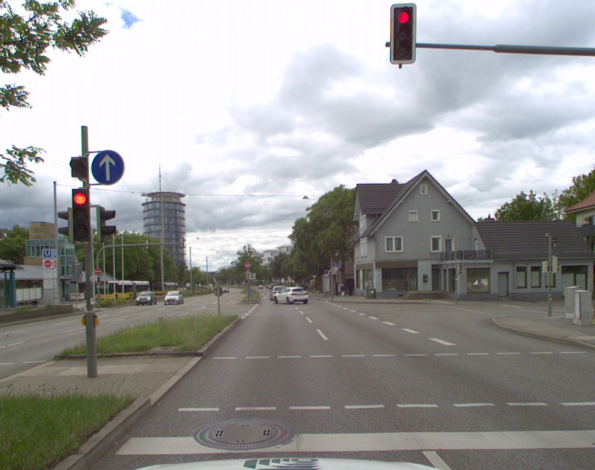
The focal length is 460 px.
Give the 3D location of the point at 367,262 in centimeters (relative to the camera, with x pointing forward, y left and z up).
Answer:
(4791, -716, -293)

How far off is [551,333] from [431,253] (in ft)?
105

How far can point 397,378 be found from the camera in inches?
288

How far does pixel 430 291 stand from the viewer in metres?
43.7

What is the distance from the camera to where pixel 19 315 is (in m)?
25.5

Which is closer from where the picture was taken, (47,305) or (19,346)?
(19,346)

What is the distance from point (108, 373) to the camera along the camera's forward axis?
7.75 m

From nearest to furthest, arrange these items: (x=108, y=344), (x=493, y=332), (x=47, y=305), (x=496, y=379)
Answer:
1. (x=496, y=379)
2. (x=108, y=344)
3. (x=493, y=332)
4. (x=47, y=305)

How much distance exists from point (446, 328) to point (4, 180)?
14858 mm

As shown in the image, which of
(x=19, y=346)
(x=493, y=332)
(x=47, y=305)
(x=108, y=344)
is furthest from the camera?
(x=47, y=305)

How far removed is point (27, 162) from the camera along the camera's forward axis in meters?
3.65

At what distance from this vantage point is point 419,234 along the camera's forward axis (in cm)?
4449

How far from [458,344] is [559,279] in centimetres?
3471

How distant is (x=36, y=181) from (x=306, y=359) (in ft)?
22.1

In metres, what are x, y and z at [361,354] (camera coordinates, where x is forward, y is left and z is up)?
(9.96, -1.41, -2.63)

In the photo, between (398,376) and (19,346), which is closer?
(398,376)

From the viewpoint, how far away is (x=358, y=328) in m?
16.0

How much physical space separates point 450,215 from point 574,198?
2187cm

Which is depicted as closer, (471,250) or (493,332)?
(493,332)

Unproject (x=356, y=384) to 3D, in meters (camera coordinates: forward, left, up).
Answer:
(6.77, -0.89, -2.26)

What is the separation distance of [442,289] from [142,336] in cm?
3755

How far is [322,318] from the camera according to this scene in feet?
69.4

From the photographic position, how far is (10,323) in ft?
77.9
